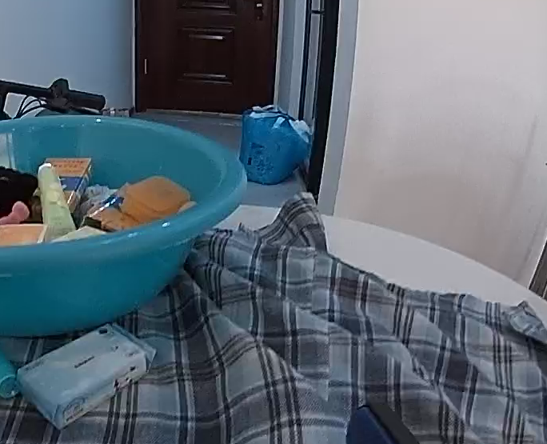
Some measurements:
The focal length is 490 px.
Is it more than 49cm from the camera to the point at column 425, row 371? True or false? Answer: False.
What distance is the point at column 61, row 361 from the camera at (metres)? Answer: Depth: 0.27m.
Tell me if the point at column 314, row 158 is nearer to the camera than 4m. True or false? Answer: True.
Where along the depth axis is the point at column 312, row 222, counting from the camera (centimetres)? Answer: It's 47cm away.
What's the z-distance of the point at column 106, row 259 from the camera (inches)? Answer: Close to 10in.
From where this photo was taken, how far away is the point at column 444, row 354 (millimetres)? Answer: Around 352mm.
